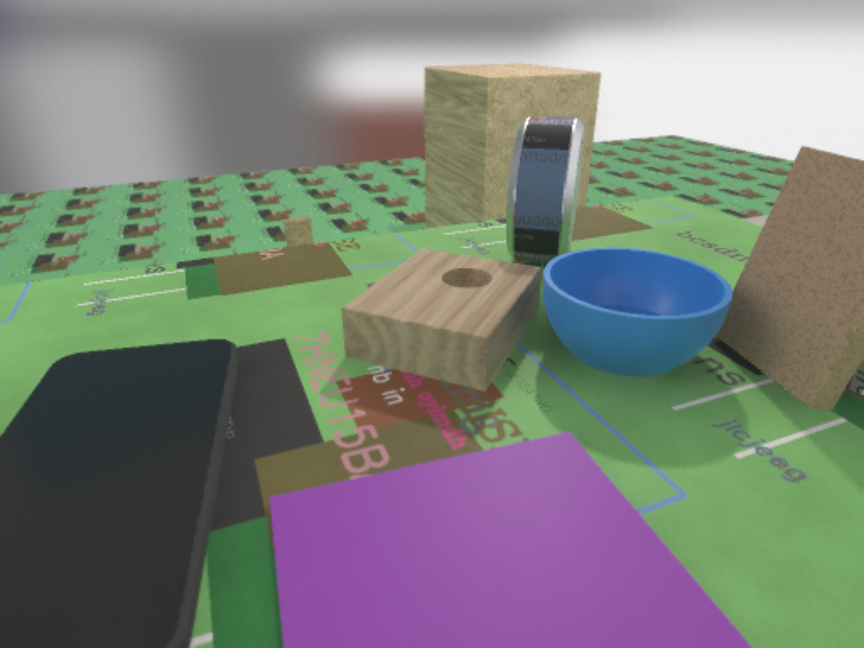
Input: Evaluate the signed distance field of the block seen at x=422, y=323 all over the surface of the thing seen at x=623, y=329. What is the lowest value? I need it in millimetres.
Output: 7
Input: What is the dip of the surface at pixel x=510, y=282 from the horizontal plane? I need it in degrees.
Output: 0
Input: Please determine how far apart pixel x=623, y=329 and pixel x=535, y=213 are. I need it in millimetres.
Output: 110
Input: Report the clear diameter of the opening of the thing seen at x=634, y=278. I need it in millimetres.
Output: 72
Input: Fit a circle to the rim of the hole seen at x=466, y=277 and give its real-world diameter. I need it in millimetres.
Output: 24
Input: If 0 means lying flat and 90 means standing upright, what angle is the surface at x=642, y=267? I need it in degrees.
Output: 83
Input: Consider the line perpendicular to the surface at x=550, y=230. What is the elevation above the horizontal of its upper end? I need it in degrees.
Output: 14
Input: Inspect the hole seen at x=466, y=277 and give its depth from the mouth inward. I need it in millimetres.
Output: 8
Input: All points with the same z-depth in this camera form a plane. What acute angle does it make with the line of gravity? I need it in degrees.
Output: 28
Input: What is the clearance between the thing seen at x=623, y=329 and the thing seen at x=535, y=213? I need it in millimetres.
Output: 32
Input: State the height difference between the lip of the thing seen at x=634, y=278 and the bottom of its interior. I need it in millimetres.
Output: 27
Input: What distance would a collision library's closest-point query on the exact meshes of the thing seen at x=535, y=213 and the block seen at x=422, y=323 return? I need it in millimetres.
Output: 32
